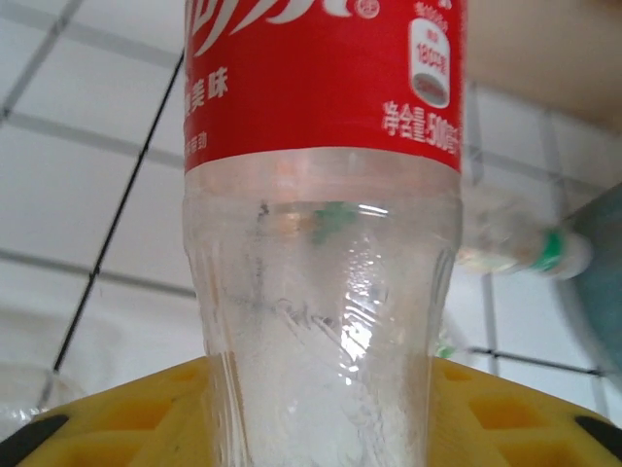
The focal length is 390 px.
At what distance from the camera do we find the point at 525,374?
302 mm

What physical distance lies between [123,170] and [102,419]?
0.253 m

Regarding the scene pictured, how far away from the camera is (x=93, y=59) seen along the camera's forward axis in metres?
0.316

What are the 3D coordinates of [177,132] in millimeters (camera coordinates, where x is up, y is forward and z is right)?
(83, 308, -106)

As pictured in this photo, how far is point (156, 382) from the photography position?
0.076 meters

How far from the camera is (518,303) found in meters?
0.329

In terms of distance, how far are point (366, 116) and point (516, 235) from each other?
0.272m

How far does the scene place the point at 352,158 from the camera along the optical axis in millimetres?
64

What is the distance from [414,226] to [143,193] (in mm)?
255

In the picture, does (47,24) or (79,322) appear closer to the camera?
(79,322)

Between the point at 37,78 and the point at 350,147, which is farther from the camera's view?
the point at 37,78

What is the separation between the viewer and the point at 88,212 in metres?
0.264

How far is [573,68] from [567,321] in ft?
1.000

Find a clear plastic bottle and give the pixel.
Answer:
[321,88]

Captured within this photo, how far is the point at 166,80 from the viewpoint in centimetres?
32.7

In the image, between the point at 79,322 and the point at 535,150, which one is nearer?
the point at 79,322

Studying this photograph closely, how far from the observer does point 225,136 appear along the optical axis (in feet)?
0.222

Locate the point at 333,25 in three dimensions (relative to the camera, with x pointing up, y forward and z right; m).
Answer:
(0.034, 0.062, 0.004)
